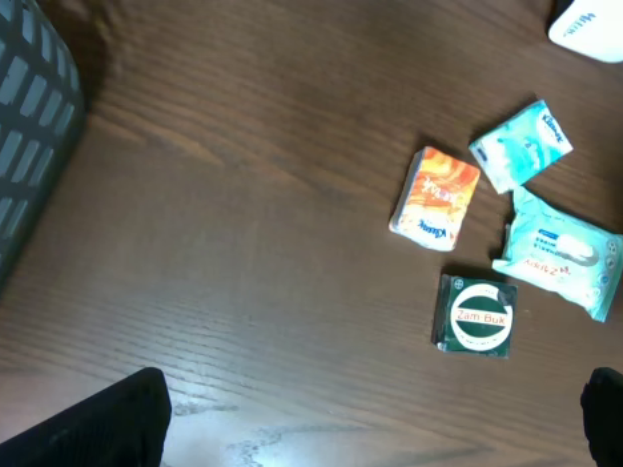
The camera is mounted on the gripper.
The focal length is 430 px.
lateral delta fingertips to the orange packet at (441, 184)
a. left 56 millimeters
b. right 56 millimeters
b
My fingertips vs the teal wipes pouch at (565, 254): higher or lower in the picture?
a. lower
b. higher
a
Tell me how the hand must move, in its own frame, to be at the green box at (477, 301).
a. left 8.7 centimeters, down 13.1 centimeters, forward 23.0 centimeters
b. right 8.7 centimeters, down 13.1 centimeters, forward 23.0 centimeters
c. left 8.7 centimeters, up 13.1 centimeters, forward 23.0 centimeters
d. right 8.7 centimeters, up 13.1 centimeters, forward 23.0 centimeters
b
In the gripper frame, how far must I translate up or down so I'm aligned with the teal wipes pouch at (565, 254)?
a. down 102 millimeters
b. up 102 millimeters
a
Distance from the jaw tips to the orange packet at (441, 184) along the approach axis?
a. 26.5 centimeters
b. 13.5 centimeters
a
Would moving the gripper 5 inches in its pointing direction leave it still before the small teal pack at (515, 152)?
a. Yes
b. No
a
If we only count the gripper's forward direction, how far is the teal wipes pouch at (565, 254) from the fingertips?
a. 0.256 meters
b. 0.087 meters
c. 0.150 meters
a
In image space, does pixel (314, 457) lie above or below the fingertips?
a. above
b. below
b
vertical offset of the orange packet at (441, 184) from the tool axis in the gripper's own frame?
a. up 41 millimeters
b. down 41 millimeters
b
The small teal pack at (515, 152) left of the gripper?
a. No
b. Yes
a
